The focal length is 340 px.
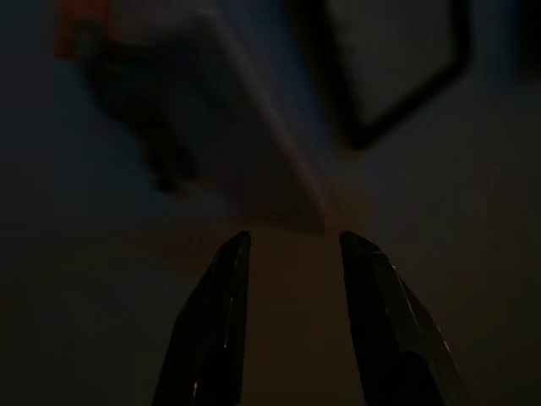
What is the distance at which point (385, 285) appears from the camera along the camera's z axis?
0.257 feet

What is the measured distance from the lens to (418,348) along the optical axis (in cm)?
6.5

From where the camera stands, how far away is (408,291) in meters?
0.078

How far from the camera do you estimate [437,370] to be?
62mm
